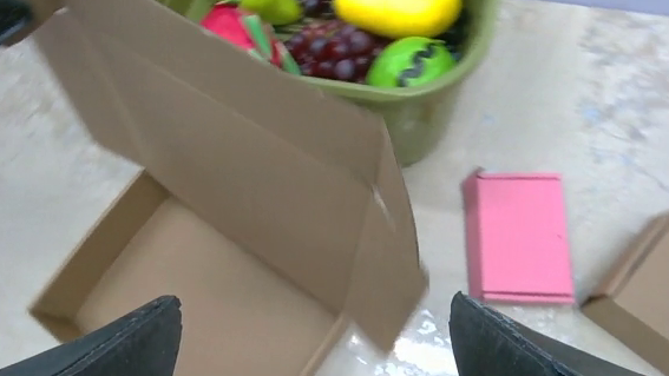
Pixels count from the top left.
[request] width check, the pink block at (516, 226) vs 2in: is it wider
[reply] yes
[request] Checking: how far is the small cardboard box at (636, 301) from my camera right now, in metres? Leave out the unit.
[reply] 0.380
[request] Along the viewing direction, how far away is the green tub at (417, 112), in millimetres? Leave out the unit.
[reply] 388
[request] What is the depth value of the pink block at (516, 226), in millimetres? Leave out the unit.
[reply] 447
